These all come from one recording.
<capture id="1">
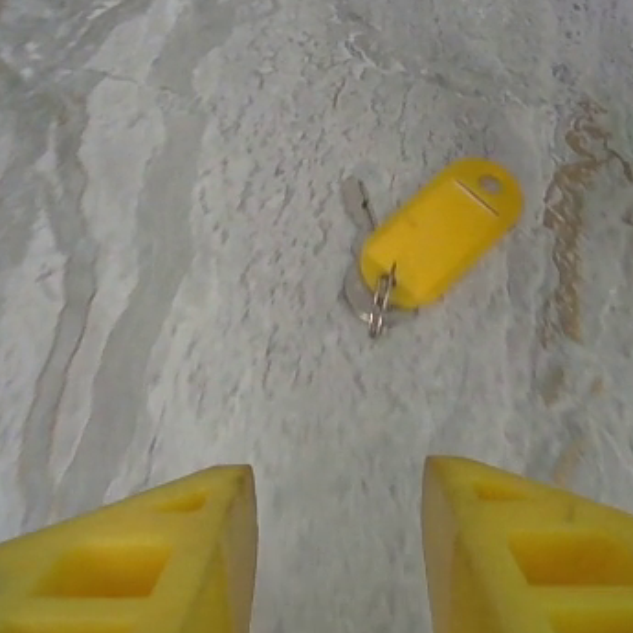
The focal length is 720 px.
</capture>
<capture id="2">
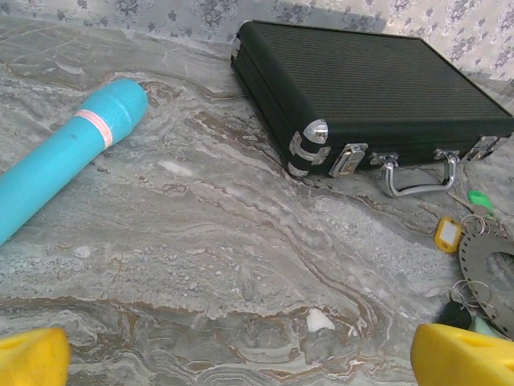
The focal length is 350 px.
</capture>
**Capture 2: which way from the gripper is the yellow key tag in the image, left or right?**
right

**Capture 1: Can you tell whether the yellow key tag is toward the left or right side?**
right

